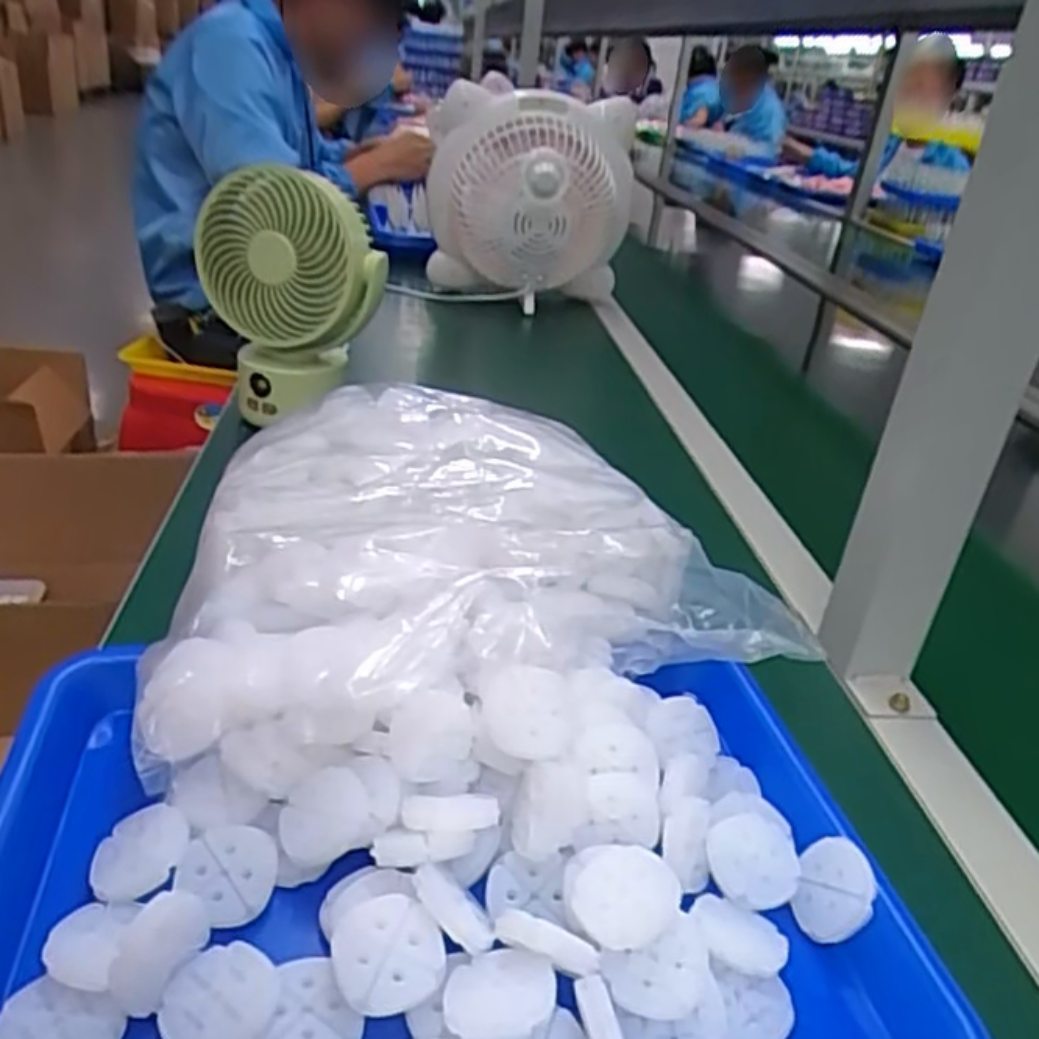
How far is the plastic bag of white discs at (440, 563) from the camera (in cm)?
47.8
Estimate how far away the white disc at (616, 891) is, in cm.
31.1
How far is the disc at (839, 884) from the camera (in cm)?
34.1
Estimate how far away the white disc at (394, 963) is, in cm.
29.2
